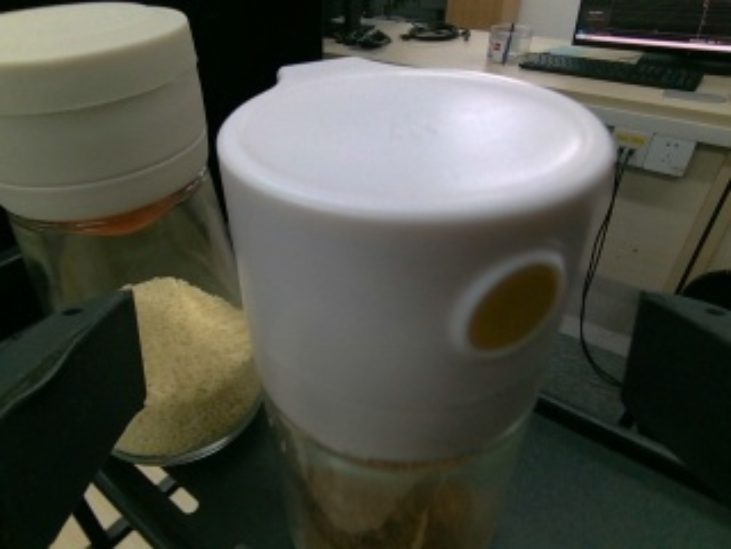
Q1. Is the camera closer to point <558, 422> than to point <222, 335>? Return a boolean.
A1. False

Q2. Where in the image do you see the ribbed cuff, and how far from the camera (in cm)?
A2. I can't find the ribbed cuff in this picture.

Q3. At which pixel can you see the pale-grain jar, and how far away, in cm?
A3. <99, 229>, 13.2 cm

